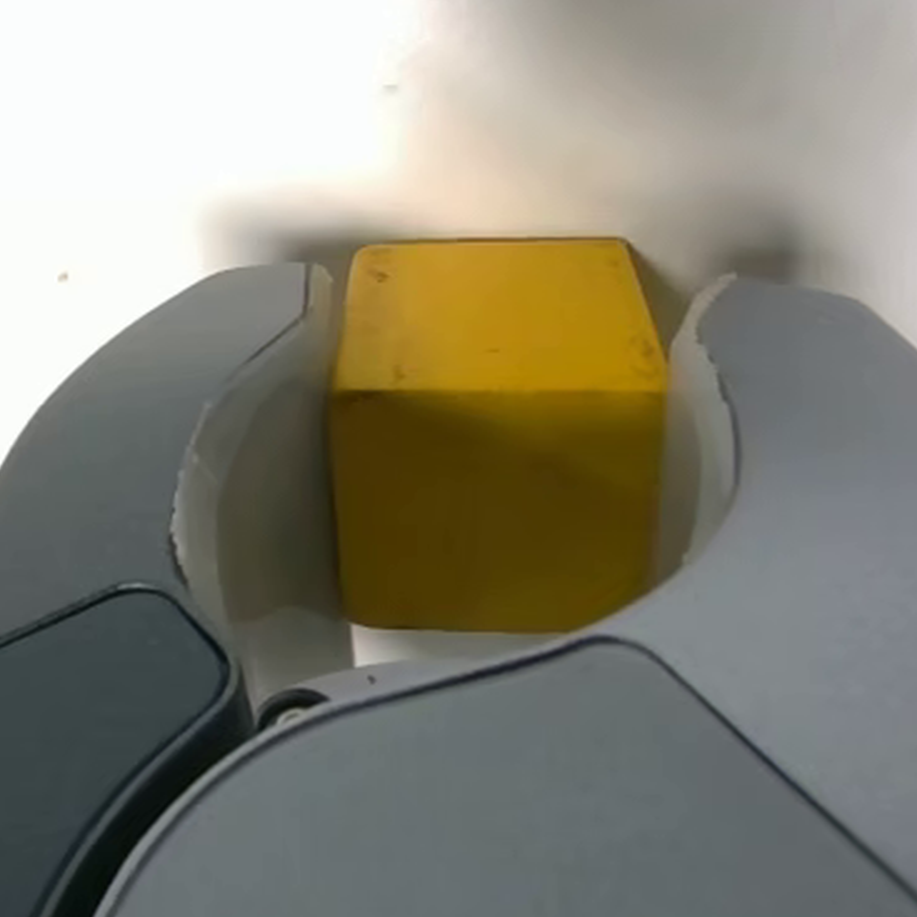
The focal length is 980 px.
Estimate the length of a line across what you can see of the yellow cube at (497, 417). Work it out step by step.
True span ~ 5.5 cm
Opposite edges: (497, 241), (497, 630)
Span in the image = 630 - 241 = 389 px
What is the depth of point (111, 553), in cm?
7.8
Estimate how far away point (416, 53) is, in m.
0.136
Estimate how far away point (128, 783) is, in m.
0.062
